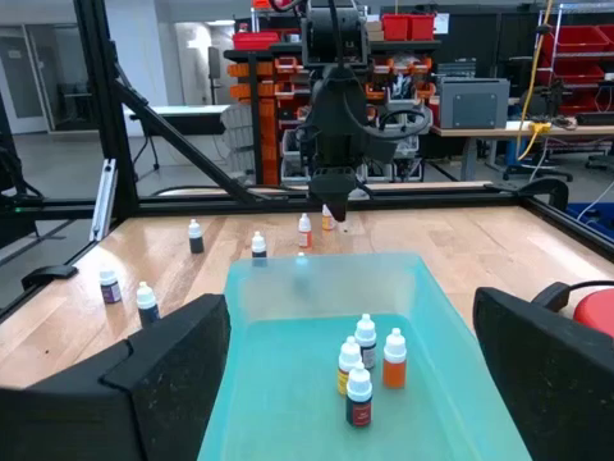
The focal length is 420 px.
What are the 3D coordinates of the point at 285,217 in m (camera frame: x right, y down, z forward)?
(-0.037, -0.023, 0.722)

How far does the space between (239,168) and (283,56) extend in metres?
0.81

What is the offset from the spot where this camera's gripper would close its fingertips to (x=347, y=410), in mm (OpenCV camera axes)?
(17, 111, 188)

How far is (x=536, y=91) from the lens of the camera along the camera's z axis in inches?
101.91

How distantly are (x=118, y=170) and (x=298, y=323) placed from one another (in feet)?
1.54

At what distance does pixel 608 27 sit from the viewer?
3.43 m

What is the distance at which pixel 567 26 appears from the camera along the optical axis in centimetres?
344.3

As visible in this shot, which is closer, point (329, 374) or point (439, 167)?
point (329, 374)

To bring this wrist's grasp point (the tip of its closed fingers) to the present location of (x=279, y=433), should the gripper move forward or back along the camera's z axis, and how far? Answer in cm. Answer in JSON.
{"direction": "forward", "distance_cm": 18.4}

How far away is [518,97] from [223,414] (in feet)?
10.12

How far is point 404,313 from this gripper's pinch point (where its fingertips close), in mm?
328

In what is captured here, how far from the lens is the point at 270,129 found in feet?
8.16

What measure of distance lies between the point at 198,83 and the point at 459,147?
3036mm

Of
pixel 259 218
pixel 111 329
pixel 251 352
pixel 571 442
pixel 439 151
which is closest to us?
pixel 571 442

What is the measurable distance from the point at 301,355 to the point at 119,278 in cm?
28.4

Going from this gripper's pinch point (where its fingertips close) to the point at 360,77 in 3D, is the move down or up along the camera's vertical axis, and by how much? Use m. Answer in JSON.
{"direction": "up", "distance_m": 0.198}

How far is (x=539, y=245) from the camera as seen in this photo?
568mm

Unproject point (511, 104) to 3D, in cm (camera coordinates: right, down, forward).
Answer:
(134.6, -83.1, 269.0)

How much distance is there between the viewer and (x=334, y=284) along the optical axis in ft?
1.35

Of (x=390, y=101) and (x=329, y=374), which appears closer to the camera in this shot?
(x=329, y=374)

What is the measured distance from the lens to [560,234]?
0.60 m

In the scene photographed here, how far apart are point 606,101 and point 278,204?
3817mm

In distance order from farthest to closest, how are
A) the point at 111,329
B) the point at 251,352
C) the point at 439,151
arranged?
the point at 439,151 > the point at 111,329 > the point at 251,352

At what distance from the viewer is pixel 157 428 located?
2.64 inches

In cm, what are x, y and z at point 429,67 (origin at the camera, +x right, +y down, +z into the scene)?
(60.3, -80.5, 202.5)

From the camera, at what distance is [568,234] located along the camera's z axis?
0.59 metres

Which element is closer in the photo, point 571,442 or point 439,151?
point 571,442
